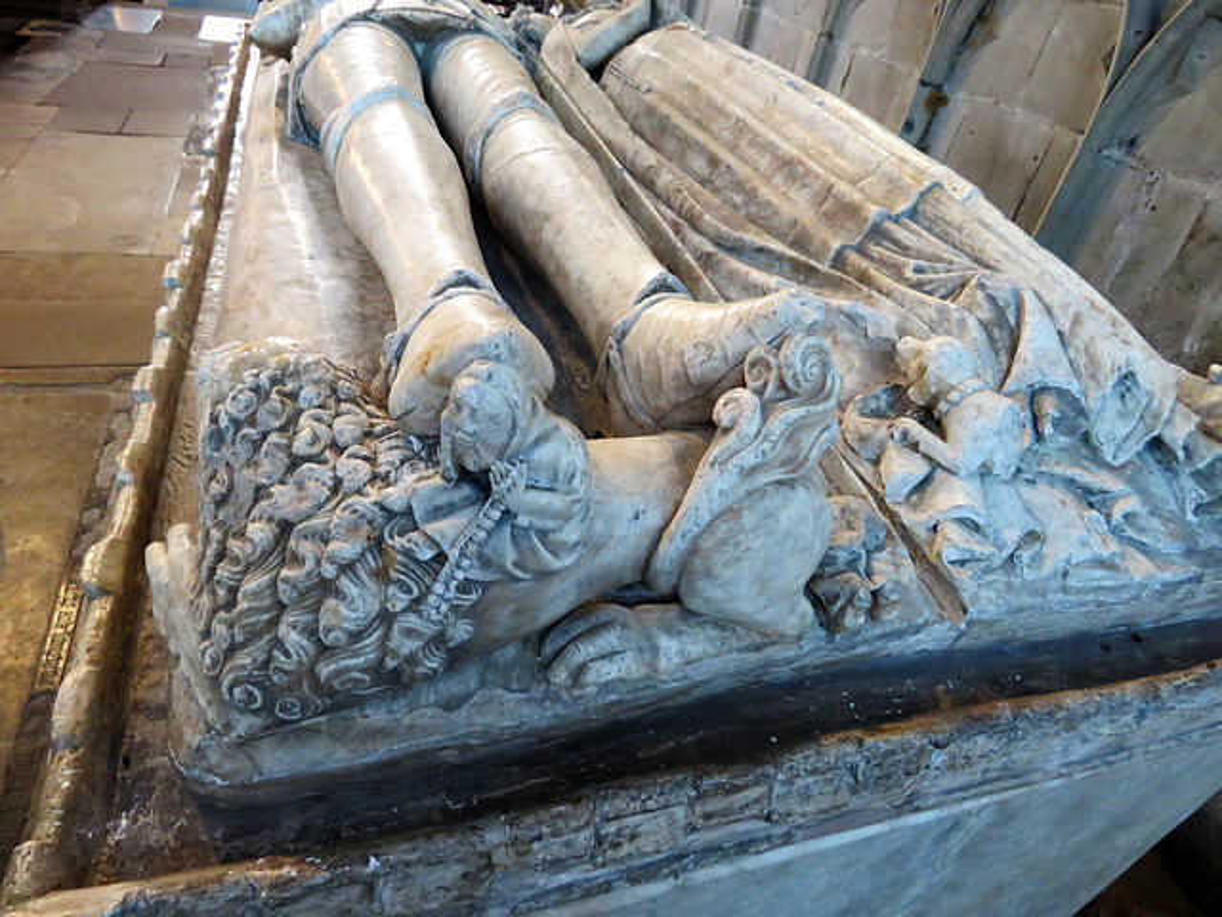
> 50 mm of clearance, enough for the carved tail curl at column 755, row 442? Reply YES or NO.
NO.
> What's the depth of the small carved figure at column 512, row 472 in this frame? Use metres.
0.684 m.
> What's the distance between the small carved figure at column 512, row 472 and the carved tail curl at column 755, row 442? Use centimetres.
22.1 cm.
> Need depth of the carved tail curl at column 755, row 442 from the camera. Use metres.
0.775 m.
